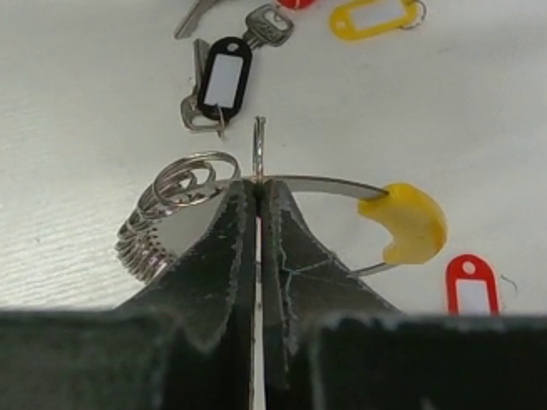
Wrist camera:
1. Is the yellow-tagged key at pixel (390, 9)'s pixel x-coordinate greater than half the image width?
yes
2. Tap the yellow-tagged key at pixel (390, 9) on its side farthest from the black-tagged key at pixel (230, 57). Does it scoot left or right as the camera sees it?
left
